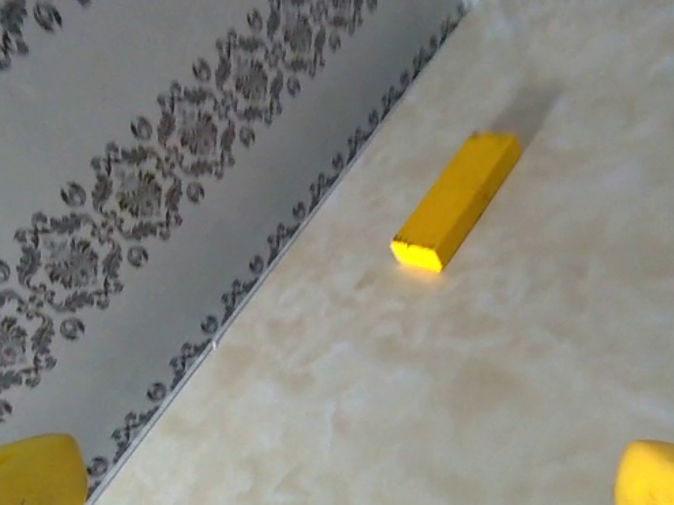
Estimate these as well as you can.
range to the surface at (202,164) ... 36.9 cm
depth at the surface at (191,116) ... 35.8 cm
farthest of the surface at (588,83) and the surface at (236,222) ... the surface at (236,222)
